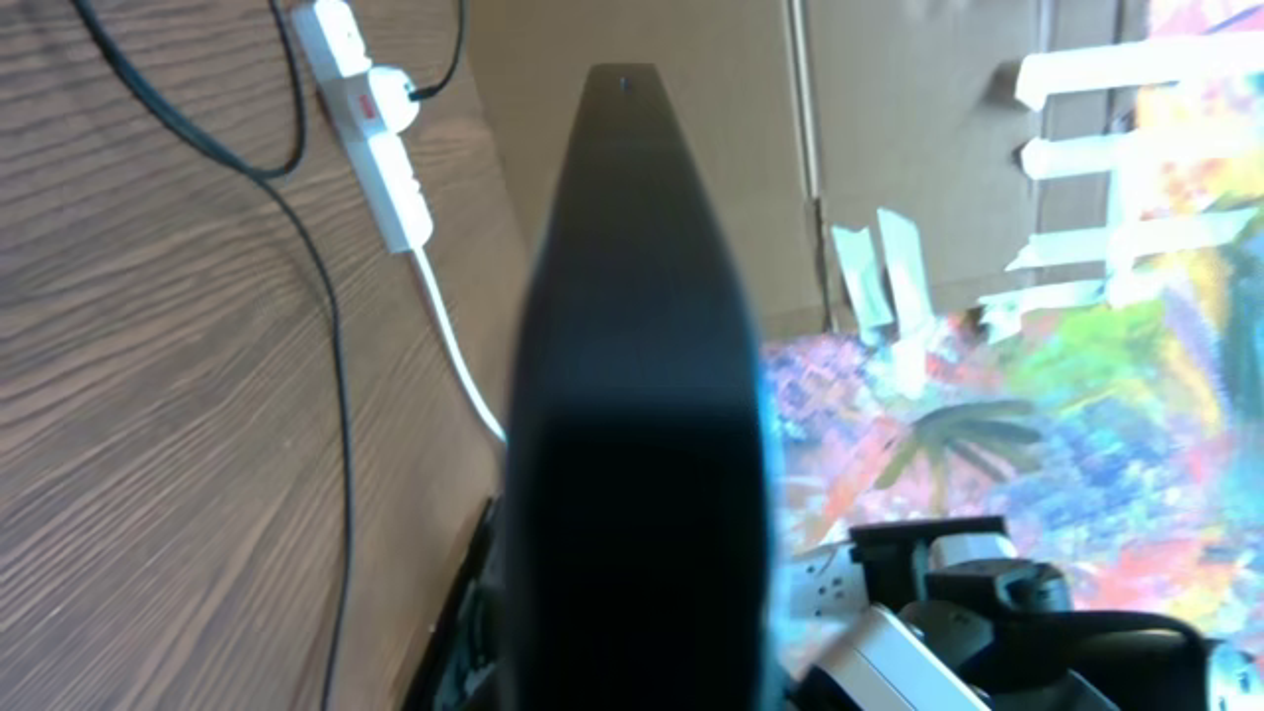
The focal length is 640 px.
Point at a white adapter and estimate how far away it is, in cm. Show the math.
Pixel: (366, 89)
Endpoints: (341, 135), (415, 104)
Apparent span = √((415 − 341)² + (135 − 104)²) = 80 px
Actual span ≈ 6.6 cm
Depth = focal length × actual span / apparent span = 640 × 6.6 / 80 = 52.8 cm
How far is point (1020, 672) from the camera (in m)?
0.224
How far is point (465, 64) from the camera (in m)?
0.849
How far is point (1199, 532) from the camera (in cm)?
116.4
